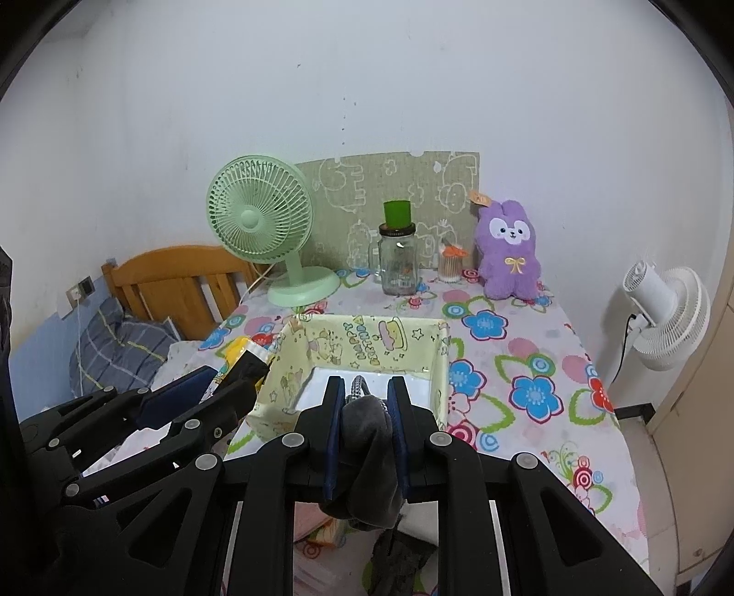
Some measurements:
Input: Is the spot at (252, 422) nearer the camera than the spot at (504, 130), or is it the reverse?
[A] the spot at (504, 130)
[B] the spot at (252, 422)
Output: B
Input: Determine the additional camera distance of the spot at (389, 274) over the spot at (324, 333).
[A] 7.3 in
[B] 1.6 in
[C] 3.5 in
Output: A
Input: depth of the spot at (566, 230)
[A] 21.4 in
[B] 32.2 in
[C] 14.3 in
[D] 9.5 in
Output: A
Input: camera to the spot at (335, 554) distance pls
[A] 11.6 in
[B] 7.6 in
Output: B
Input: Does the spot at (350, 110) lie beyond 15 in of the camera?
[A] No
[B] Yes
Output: B
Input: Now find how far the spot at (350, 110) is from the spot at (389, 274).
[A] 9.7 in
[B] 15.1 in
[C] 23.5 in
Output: B
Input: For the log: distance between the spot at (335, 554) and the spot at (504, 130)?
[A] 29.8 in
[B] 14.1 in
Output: A
